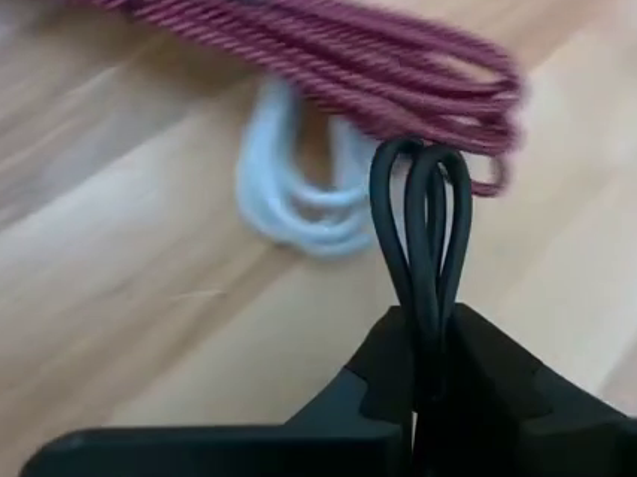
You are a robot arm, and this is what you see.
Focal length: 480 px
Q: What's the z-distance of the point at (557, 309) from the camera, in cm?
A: Roughly 13.6 centimetres.
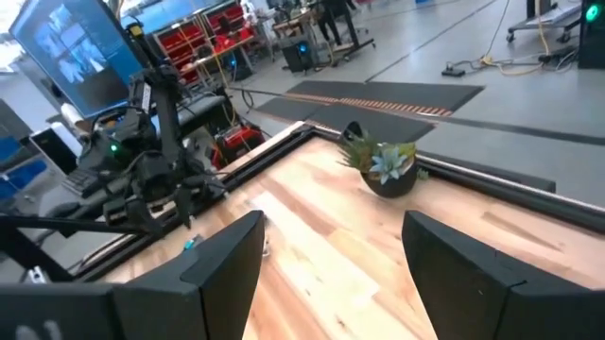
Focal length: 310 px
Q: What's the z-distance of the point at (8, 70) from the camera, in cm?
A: Roughly 417.5 centimetres.
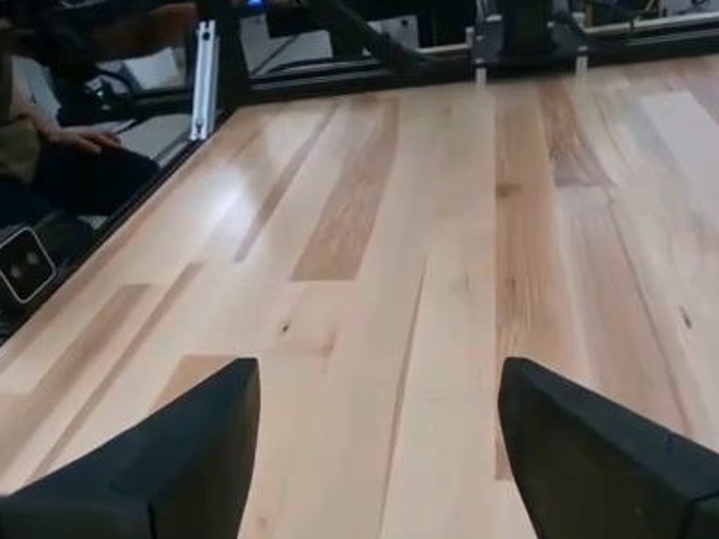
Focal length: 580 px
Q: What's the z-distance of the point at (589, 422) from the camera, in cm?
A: Roughly 7.8 centimetres.
